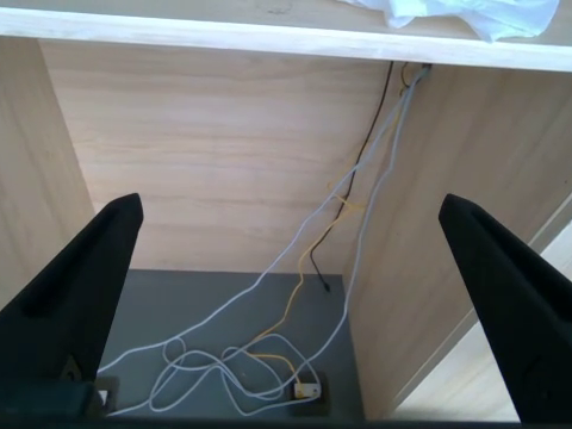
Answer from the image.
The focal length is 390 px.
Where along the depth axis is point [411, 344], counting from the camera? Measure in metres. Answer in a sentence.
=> It's roughly 0.783m from the lens.
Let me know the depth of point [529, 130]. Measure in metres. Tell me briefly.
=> 0.500m, roughly.
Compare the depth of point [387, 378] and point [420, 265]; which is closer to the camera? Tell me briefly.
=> Point [420, 265], it seems.
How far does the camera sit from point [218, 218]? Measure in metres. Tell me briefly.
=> Roughly 1.056m.
